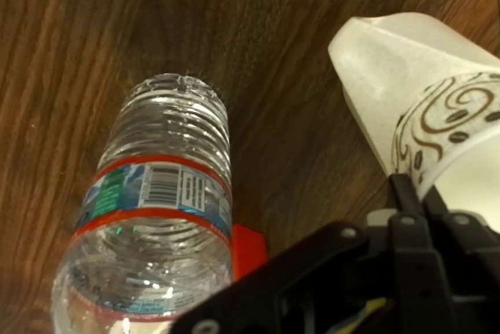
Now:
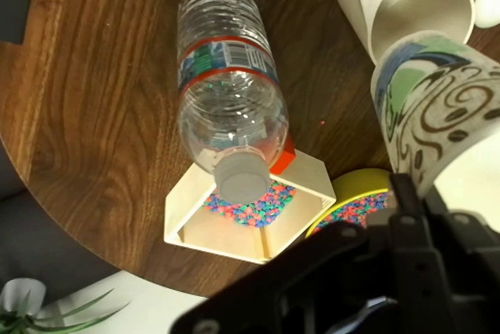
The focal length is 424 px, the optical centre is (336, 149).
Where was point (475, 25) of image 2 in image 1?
hidden
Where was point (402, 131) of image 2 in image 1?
moved
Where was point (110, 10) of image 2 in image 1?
[35, 109]
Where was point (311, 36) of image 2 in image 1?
[295, 140]
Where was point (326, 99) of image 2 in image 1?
[315, 212]
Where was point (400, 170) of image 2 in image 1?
on the gripper
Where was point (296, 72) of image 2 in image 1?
[276, 182]
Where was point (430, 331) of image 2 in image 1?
on the gripper
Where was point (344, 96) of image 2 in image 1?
[338, 209]
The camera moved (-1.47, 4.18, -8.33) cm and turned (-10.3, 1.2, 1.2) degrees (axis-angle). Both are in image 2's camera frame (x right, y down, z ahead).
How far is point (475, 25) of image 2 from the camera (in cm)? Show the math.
Match in image 1: hidden, so can't triangulate
Depth ≈ 43.3 cm
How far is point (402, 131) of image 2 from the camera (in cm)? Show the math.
Match in image 1: it moved, so can't triangulate
Depth ≈ 17.9 cm
